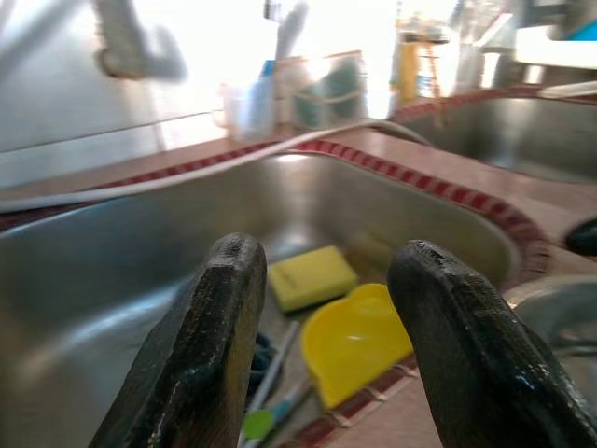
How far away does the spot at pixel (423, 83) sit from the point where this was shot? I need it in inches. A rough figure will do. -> Approximately 27 inches.
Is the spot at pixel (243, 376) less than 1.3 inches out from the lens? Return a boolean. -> False
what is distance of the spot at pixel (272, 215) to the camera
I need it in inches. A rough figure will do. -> The depth is 20 inches.
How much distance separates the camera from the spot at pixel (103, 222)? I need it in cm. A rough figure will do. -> Depth: 38 centimeters.
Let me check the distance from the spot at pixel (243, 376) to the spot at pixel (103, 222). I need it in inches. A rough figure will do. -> Looks like 14 inches.
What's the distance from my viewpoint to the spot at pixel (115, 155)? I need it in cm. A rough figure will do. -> About 45 centimeters from the camera.
